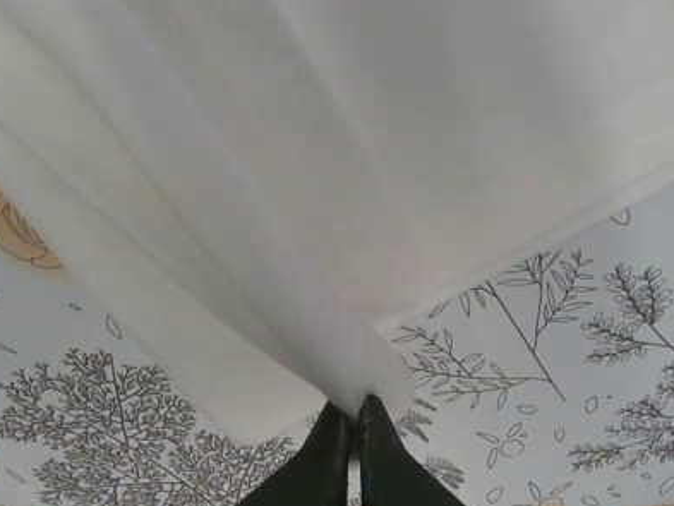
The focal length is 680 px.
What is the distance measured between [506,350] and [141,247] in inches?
4.10

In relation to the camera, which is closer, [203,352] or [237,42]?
[237,42]

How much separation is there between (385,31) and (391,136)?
0.023 metres

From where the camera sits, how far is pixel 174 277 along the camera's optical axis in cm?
17.0

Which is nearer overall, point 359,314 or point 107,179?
point 107,179

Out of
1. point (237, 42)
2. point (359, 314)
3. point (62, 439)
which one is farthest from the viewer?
point (62, 439)

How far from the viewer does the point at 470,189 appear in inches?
6.47

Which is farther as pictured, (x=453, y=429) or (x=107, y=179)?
(x=453, y=429)

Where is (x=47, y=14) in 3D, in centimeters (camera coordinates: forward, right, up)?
(13.6, -5.6, 4.6)

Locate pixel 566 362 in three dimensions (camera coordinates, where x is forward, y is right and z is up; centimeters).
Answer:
(19.5, 6.8, -3.2)

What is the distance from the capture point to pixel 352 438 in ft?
0.374

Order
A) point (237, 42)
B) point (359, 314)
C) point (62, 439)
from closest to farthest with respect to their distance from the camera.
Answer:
1. point (237, 42)
2. point (359, 314)
3. point (62, 439)

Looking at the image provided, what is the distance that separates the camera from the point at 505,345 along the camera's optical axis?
191 mm

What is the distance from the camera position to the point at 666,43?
14.8 cm

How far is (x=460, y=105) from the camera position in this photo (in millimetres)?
153

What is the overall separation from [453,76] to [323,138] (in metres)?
0.032

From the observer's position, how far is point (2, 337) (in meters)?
0.182

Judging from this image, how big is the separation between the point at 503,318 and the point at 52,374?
0.419 feet

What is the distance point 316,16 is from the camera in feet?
0.468

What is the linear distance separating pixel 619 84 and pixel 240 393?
0.423 ft

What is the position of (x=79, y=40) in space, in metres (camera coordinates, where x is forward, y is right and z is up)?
(0.139, -0.051, 0.042)

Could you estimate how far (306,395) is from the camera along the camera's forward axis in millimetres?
198

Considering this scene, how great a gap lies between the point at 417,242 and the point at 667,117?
0.214 ft
